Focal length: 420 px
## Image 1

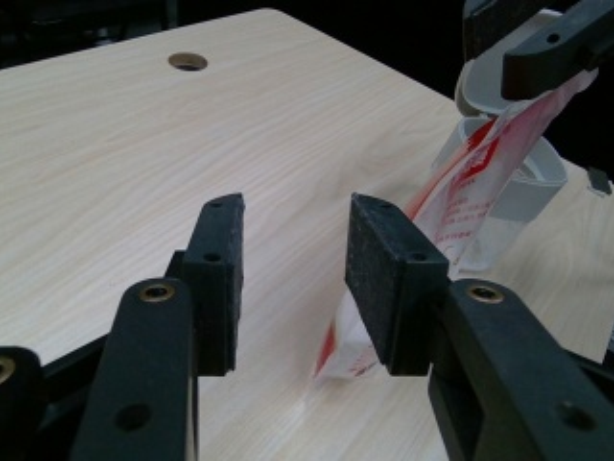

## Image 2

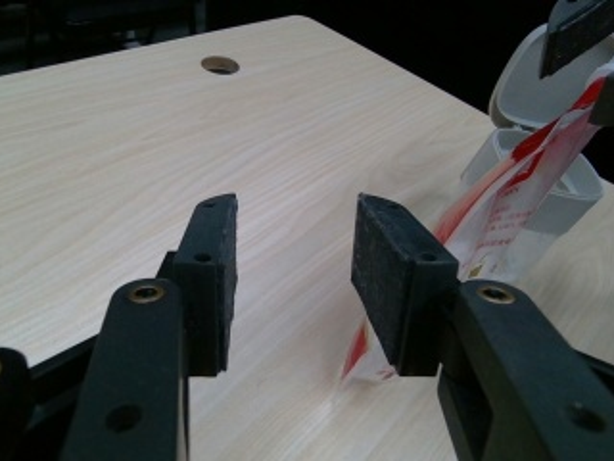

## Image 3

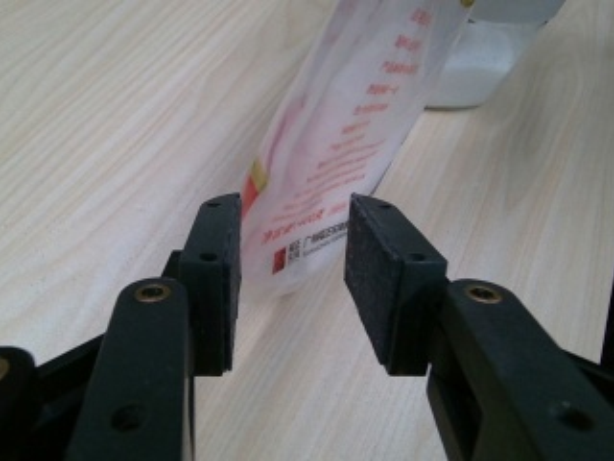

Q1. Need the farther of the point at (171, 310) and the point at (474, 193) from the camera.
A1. The point at (474, 193) lies farther out.

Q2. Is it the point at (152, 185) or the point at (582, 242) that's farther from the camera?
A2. That's the point at (582, 242).

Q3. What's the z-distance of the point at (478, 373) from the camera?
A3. 0.06m or so.

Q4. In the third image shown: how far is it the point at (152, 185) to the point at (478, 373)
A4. Around 0.20m, point to point.

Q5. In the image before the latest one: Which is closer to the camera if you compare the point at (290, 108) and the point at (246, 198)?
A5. The point at (246, 198) is closer.

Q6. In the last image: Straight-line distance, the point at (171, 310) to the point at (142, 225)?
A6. I'd say 0.16m.

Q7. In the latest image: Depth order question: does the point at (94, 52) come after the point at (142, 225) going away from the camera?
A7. Yes

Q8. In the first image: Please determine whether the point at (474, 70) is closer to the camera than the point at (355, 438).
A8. No

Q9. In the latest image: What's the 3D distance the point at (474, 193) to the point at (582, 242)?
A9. Just about 0.07m.

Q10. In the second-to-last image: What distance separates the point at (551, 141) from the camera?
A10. I'd say 0.17m.

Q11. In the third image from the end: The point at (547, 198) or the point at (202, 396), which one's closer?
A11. It looks like the point at (202, 396) is nearer.

